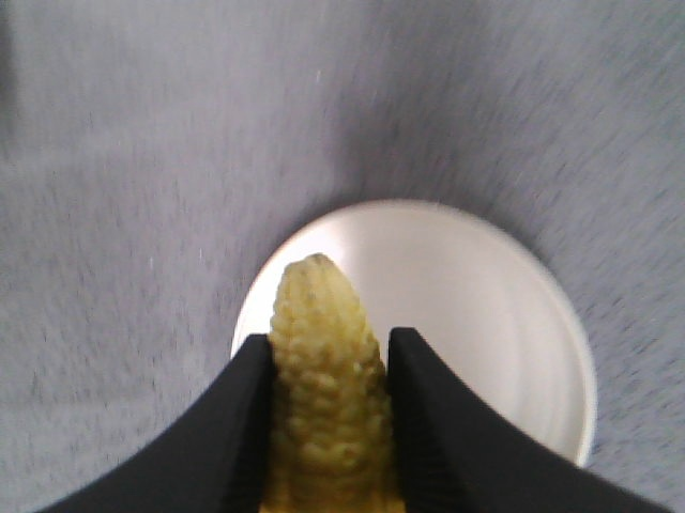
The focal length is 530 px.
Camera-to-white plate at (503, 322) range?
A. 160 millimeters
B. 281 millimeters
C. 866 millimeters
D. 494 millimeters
B.
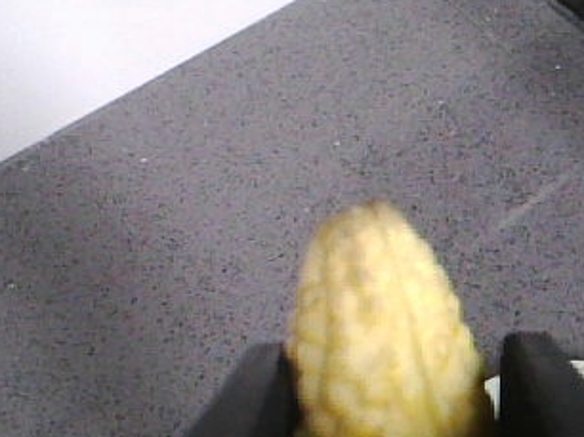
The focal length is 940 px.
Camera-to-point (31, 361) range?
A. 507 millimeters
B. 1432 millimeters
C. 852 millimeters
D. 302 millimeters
A.
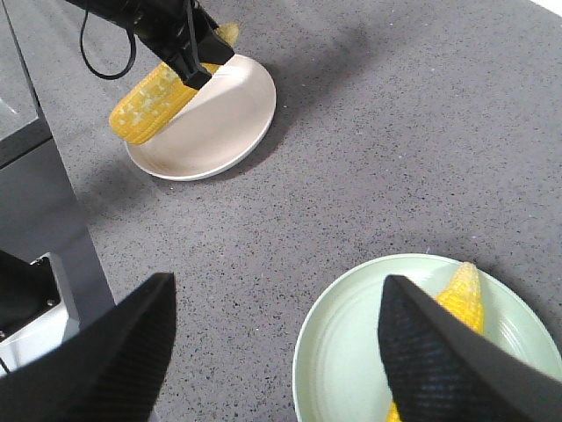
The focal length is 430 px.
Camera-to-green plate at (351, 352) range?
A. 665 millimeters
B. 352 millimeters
B.
